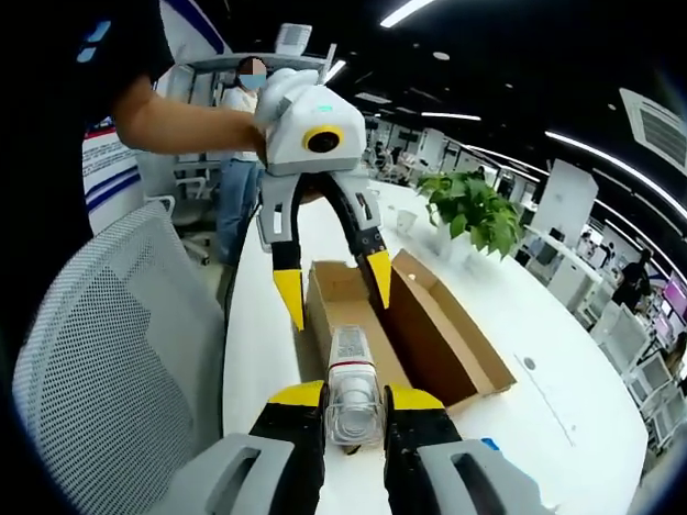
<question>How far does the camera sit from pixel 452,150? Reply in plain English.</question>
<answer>Pixel 452,150 sits 539cm from the camera.</answer>
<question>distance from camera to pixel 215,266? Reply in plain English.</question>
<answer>Pixel 215,266 appears at a camera distance of 162cm.</answer>
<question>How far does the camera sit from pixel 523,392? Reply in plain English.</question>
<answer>Along the camera's viewing axis, pixel 523,392 is 29cm out.</answer>
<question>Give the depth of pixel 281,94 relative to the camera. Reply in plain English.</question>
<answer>In camera coordinates, pixel 281,94 has a depth of 13cm.</answer>
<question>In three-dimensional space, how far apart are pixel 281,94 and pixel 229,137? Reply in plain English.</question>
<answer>The distance separating pixel 281,94 and pixel 229,137 is roughly 13cm.</answer>
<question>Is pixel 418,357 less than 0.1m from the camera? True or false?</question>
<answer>false</answer>
